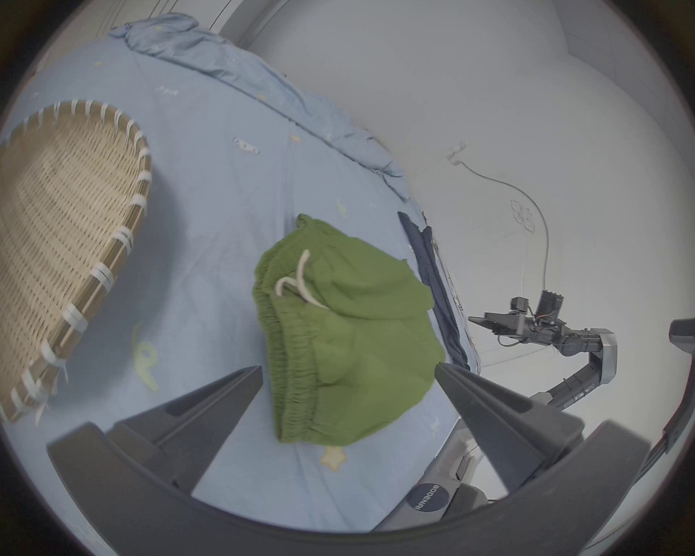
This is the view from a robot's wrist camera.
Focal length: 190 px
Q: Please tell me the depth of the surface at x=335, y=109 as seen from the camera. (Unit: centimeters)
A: 61.6
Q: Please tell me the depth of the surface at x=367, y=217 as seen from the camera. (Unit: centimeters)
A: 49.4
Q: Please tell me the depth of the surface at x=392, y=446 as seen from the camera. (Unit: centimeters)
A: 23.0
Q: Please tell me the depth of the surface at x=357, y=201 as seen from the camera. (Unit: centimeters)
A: 49.3
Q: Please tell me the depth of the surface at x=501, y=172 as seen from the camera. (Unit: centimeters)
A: 85.4
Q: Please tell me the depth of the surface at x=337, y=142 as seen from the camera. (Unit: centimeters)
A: 55.3
